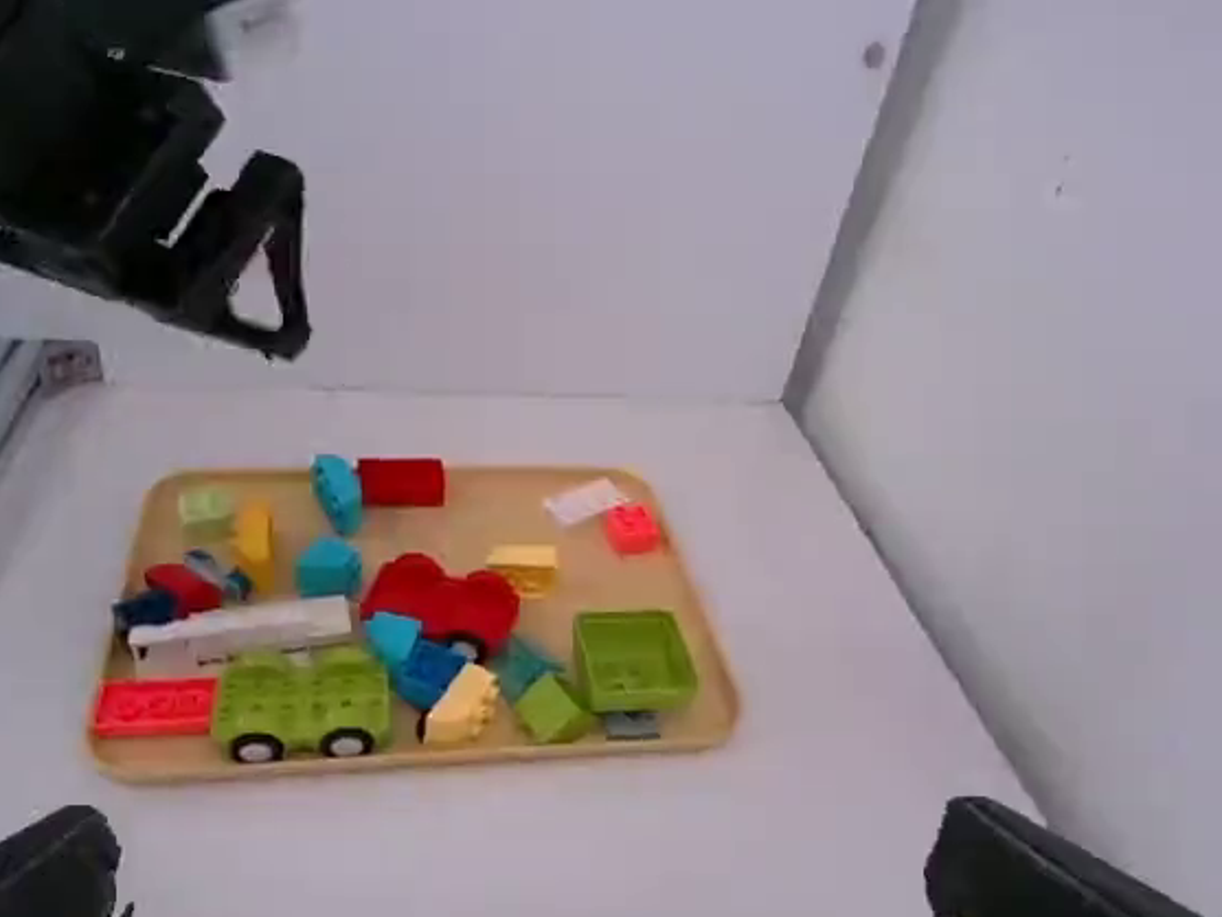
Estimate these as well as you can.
### Is the breadth of the green block at <556, 720> smaller than 1.7 centimetres? Answer yes or no.
no

### Looking at this photo, is the yellow block at <532, 567> or the green block at <556, 720> farther from where the picture was taken?
the yellow block

### From this vantage point, how far off is the wooden tray, in cm?
66.2 centimetres

